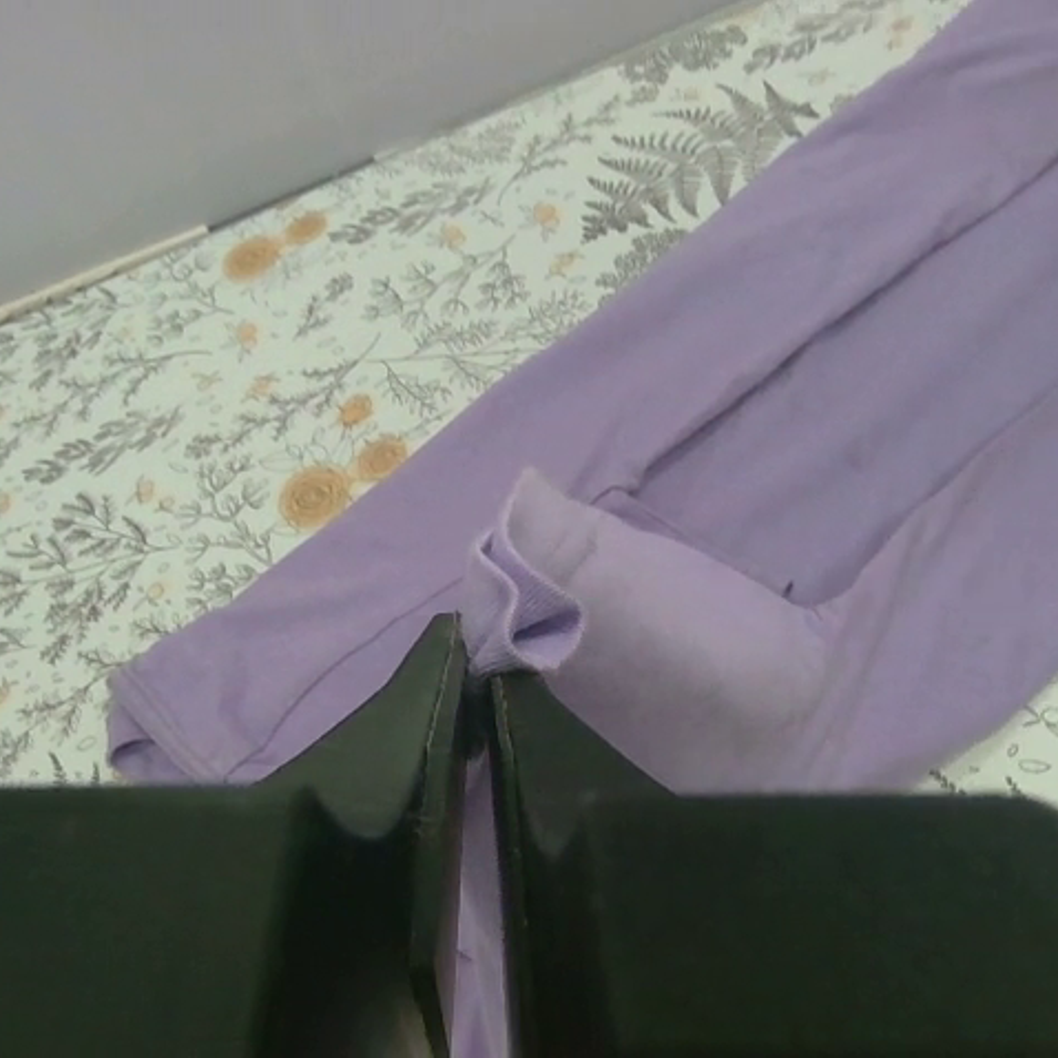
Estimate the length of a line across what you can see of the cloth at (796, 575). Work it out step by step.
Actual span ≈ 25.5 cm
Endpoints: (595, 318), (935, 752)
Apparent span = √((935 − 595)² + (752 − 318)²) = 551 px
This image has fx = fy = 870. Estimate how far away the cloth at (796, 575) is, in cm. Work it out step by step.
Depth = focal length × actual span / apparent span = 870 × 25.5 / 551 = 40.3 cm
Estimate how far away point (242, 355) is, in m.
0.521
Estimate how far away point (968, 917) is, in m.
0.031
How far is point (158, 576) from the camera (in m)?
0.457
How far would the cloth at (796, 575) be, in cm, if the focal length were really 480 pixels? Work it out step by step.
Depth = focal length × actual span / apparent span = 480 × 25.5 / 551 = 22.2 cm
